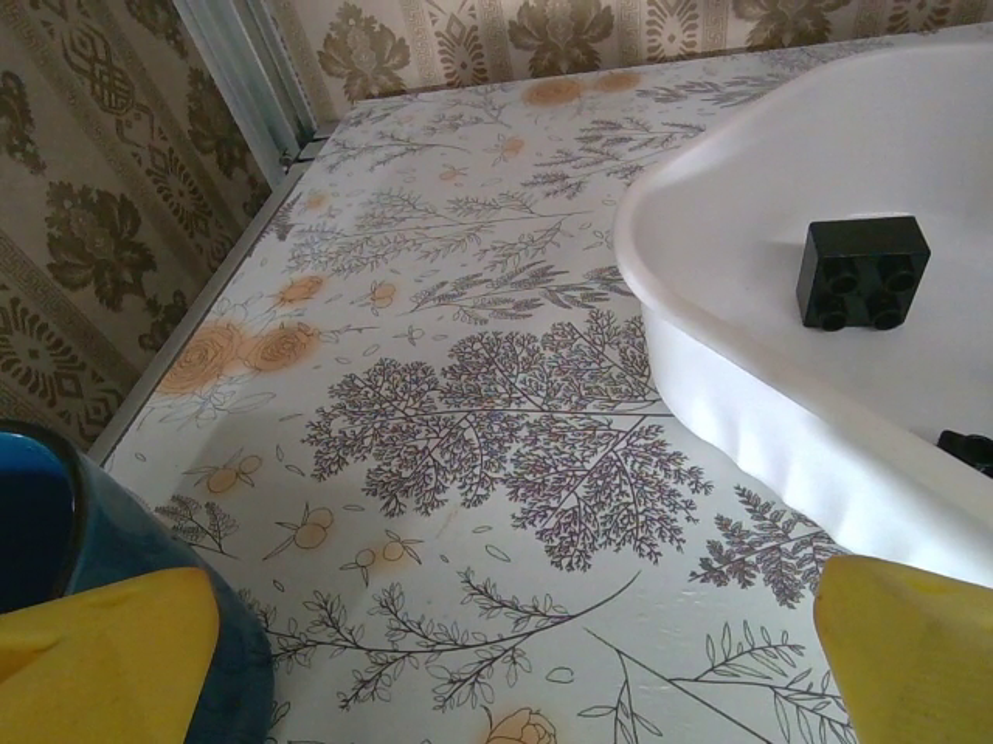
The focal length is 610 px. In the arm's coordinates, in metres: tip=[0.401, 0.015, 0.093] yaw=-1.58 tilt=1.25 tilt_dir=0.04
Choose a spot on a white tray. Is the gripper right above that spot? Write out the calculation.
White tray: pixel (835, 417)
Where the gripper would land: (567, 731)
Gap right in the image ≈ 0.063 m
Gap up in the image ≈ 0.035 m
Image right, in the arm's axes = (cos(yaw), sin(yaw)) = (cos(-1.58), sin(-1.58)) = (-0.009, -1.000)
Image up, in the arm's axes = (-sin(yaw), cos(yaw)) = (1.000, -0.009)
Move = gap right × image right + gap up × image up = 0.063 × (-0.009, -1.000) + 0.035 × (1.000, -0.009) = (0.034, -0.063) m
Target = tip + move = (0.401, 0.015) + (0.034, -0.063) = (0.435, -0.048) m
Distance to move = √(0.034² + (-0.063)²) = 0.072 m
Lined up (within 0.02 m)? 0.072 ≥ 0.02, so no
